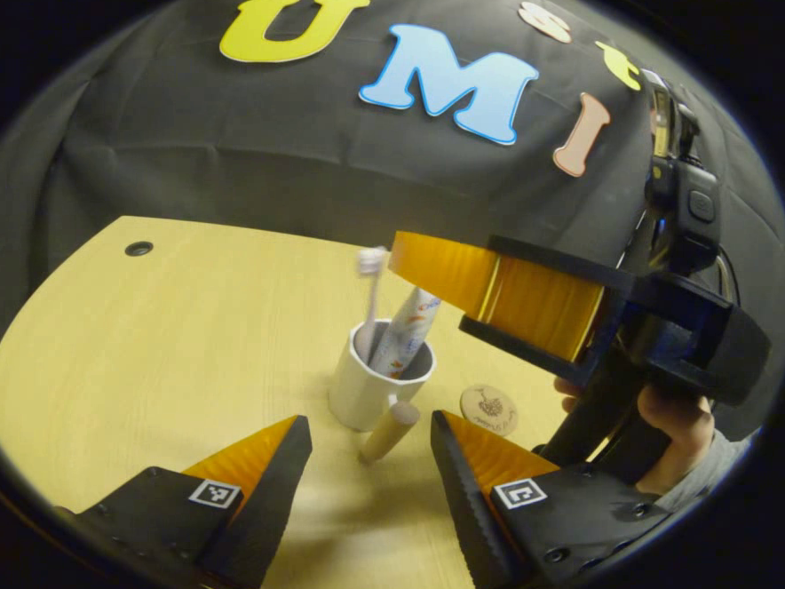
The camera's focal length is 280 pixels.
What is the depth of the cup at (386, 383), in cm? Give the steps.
True size ≈ 7.5 cm
Endpoints: (337, 364), (414, 395)
Size in pixels = √((414 − 337)² + (395 − 364)²) = 83 px
Depth = focal length × true size / size in pixels = 280 × 7.5 / 83 = 25.3 cm
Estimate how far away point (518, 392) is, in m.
0.401
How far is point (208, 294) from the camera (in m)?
0.367
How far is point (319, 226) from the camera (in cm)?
62.7
